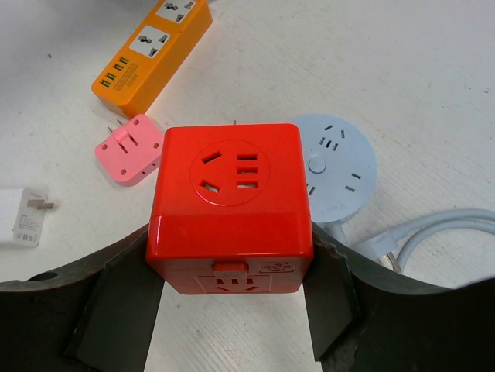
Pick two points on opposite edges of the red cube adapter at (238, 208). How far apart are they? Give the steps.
Actual size: about 5.7 cm
Endpoints: (152, 210), (308, 207)
Size in pixels = sqrt((308 - 152)^2 + (210 - 207)^2) = 156 px
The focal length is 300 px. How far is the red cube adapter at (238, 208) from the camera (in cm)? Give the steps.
Distance from the camera = focal length * actual size / size in pixels = 300 * 5.7 / 156 = 11.0 cm
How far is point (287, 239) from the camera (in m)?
0.104
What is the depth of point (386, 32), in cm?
32.7
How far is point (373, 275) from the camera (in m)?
0.079
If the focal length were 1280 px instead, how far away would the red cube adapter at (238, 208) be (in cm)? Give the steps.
Distance from the camera = focal length * actual size / size in pixels = 1280 * 5.7 / 156 = 46.8 cm
